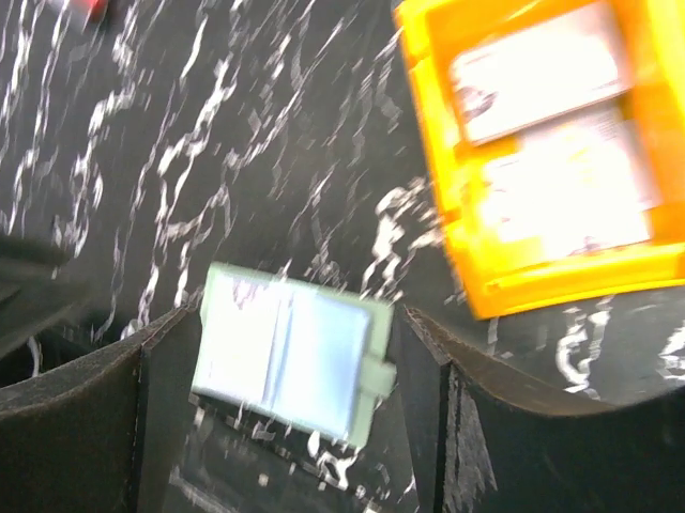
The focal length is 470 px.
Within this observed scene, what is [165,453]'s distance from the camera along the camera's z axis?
11.1 cm

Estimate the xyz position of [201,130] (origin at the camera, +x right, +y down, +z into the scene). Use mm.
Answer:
(-123, -110, 401)

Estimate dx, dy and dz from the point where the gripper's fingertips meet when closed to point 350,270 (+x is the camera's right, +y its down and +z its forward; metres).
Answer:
(0.021, -0.009, 0.193)

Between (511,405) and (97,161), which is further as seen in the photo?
(97,161)

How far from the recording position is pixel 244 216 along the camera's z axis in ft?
1.24

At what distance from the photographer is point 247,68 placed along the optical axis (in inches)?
15.24

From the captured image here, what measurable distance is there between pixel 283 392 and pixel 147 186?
0.750ft

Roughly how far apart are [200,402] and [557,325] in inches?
11.03

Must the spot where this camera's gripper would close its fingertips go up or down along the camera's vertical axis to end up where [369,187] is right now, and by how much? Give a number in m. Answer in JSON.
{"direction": "up", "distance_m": 0.069}

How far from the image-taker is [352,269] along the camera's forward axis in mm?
341

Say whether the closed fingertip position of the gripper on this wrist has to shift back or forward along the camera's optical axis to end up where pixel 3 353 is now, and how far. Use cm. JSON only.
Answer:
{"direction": "forward", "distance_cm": 6.3}

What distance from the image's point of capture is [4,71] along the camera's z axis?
1.684 ft

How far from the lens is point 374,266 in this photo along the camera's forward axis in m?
0.34

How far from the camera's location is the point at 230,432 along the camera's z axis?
0.37 meters

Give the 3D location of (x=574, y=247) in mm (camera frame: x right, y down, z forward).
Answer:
(138, -5, 284)

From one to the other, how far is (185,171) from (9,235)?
0.16 m

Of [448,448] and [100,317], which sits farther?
[100,317]

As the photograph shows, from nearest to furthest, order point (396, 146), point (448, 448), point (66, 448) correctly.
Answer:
1. point (66, 448)
2. point (448, 448)
3. point (396, 146)

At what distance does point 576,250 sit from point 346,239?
5.91 inches

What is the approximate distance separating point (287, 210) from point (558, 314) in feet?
0.67

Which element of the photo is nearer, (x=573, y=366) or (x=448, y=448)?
(x=448, y=448)

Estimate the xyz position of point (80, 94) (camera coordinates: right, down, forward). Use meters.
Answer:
(-0.270, -0.167, 0.463)

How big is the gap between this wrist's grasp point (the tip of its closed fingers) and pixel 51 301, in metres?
0.15

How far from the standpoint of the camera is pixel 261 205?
0.37 meters

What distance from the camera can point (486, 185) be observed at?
0.31 meters

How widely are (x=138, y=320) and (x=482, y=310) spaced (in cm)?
30.3

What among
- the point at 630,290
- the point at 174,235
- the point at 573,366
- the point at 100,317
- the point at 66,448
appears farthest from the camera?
the point at 100,317
